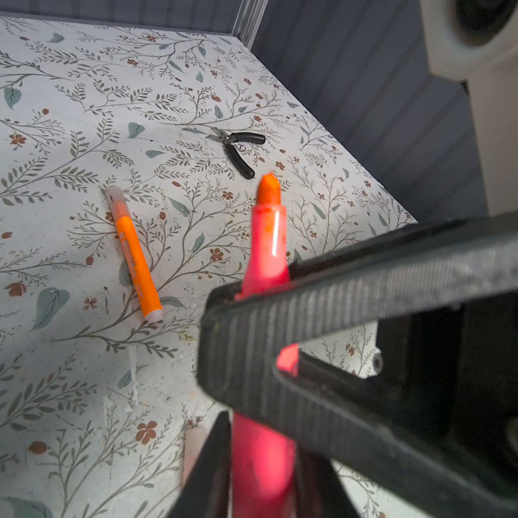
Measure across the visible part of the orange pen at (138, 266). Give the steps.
Real span: about 13.4 cm
Opposite edges: (112, 186), (156, 322)
Span in pixels = sqrt((156 - 112)^2 + (322 - 186)^2) = 143 px
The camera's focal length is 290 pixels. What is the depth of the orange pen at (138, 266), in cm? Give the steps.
Depth = focal length * real span / span in pixels = 290 * 13.4 / 143 = 27.2 cm
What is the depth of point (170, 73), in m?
0.453
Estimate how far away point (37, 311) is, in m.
0.214
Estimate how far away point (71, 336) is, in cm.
21.5
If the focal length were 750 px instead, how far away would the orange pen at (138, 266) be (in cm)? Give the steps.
Depth = focal length * real span / span in pixels = 750 * 13.4 / 143 = 70.3 cm
